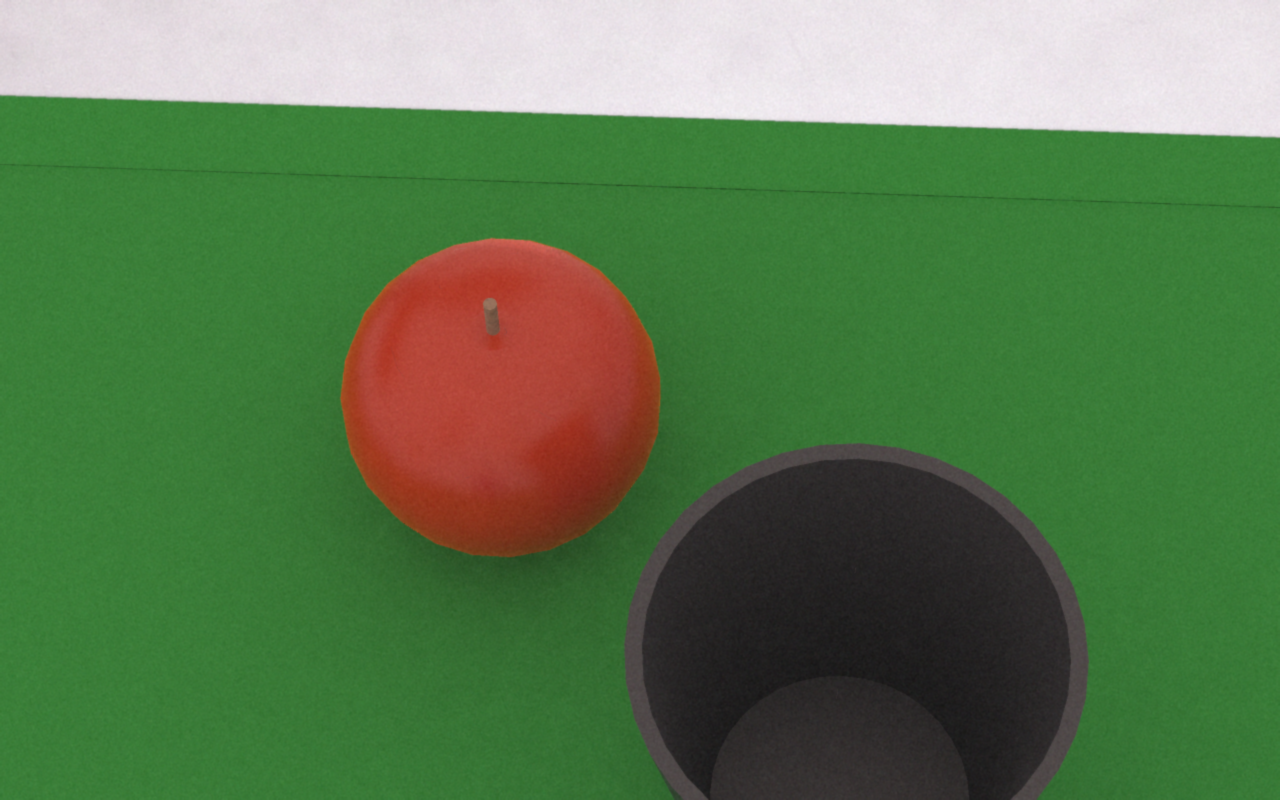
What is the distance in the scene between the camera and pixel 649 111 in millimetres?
2085

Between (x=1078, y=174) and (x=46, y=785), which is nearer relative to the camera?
(x=46, y=785)

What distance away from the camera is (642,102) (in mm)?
2088

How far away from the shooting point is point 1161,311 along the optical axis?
673 mm

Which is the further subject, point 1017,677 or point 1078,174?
point 1078,174

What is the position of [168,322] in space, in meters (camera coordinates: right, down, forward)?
(-0.097, -0.016, 0.676)

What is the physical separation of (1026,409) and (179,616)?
17.4 cm

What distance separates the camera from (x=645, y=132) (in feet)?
2.274

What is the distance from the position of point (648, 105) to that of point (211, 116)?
1.399 metres

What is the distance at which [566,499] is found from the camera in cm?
61.5

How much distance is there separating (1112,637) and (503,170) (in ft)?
0.528

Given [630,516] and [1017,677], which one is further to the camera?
[630,516]

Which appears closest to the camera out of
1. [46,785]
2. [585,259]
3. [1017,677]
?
[1017,677]

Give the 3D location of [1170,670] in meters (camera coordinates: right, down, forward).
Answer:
(0.103, 0.053, 0.638)

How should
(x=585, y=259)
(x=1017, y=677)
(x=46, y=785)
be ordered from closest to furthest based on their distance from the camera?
(x=1017, y=677), (x=46, y=785), (x=585, y=259)

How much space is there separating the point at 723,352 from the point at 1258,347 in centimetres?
10.9

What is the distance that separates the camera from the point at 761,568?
59.6 centimetres

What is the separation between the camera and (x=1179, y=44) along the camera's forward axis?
2.100 m

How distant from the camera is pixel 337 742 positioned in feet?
2.082

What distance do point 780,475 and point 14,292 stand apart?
0.623 ft

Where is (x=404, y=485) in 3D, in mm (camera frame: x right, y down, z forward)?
(-44, 16, 616)

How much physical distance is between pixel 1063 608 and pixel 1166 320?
128 mm

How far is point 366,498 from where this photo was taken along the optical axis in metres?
0.657
